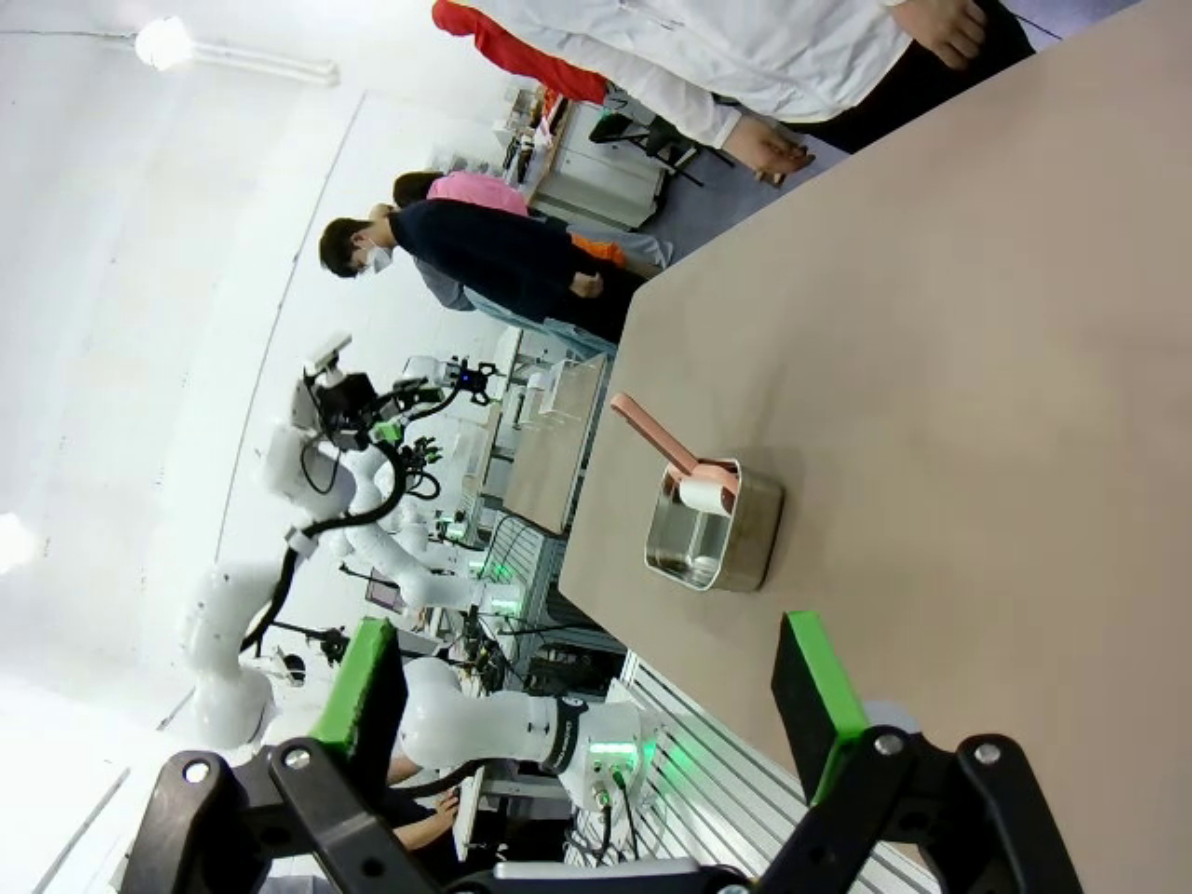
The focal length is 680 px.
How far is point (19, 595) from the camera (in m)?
3.124
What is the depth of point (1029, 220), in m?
0.391
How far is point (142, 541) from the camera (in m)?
3.468
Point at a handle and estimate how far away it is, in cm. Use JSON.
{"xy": [643, 423], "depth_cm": 65.0}
